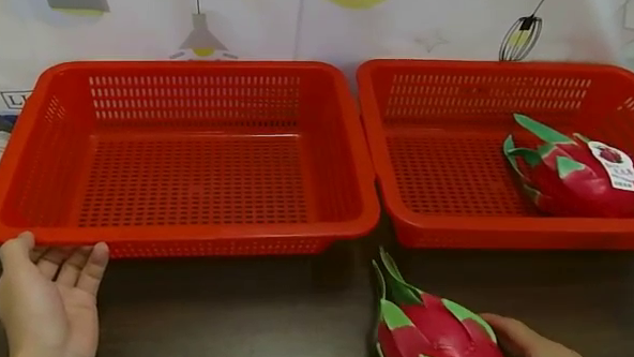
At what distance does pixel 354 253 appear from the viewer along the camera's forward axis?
576mm

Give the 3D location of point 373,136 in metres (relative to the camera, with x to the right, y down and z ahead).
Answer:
(0.057, -0.048, 0.545)

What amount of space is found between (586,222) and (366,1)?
1.075 ft

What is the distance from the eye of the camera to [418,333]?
42.2 centimetres

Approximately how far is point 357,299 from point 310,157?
187 mm

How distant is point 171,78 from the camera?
2.077ft

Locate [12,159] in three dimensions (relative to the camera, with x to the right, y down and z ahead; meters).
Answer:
(-0.294, -0.020, 0.487)

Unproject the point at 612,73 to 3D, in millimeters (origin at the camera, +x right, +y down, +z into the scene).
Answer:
(352, -140, 651)

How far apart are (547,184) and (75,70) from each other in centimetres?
54.3

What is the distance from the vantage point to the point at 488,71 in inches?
25.95

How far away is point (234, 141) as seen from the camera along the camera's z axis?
2.205 feet

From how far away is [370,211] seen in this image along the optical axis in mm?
477

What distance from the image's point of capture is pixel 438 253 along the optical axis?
2.064 feet

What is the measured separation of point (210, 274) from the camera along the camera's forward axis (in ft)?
1.771

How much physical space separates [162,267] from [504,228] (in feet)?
1.102

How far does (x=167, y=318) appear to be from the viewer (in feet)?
1.649
